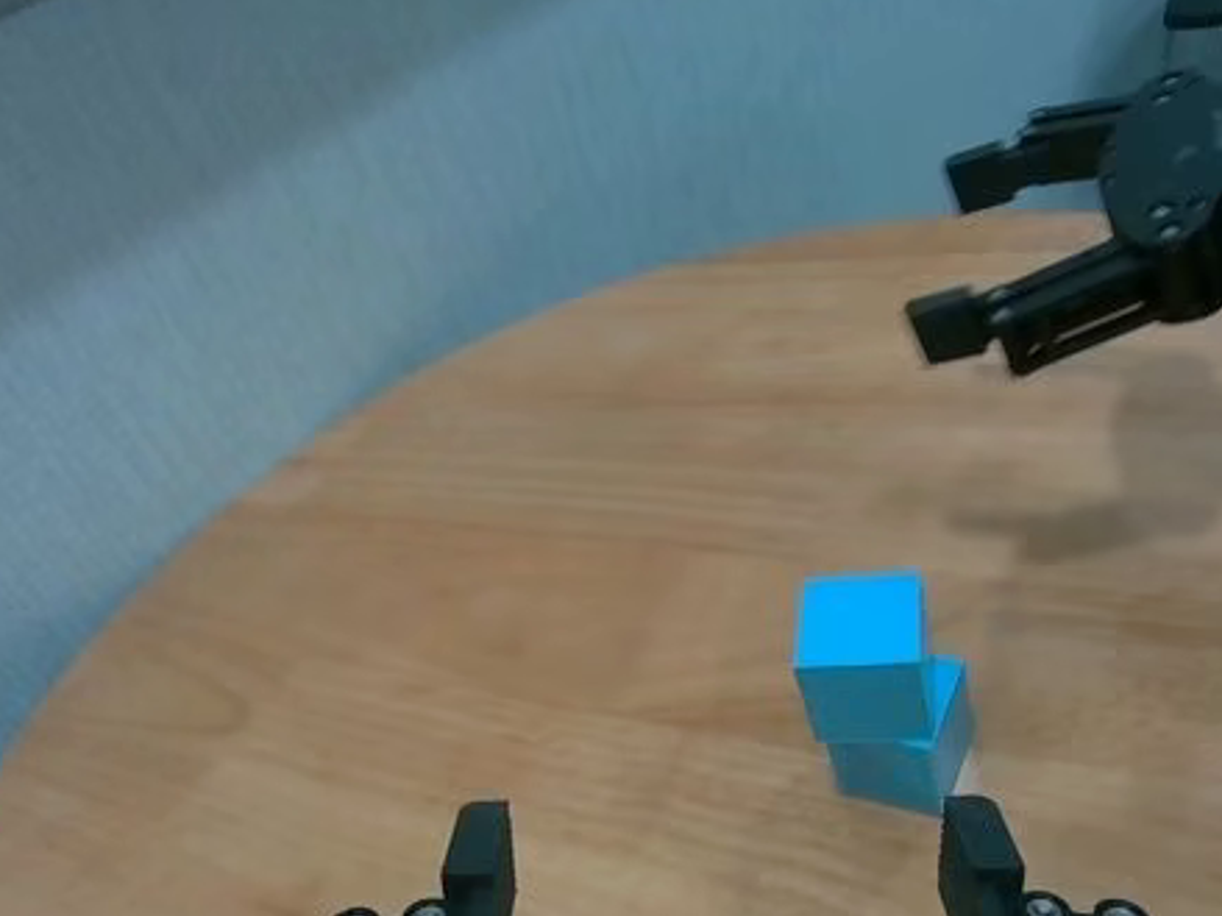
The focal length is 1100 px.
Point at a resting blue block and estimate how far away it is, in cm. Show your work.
Location: (858, 633)
Edges: (854, 573), (866, 740)
Apparent size = sqrt((866 - 854)^2 + (740 - 573)^2) = 167 px
True size: about 4.2 cm
Distance = focal length * true size / apparent size = 1100 * 4.2 / 167 = 27.7 cm
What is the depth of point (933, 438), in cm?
40.3
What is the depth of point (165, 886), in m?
0.35
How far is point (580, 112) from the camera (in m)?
0.61
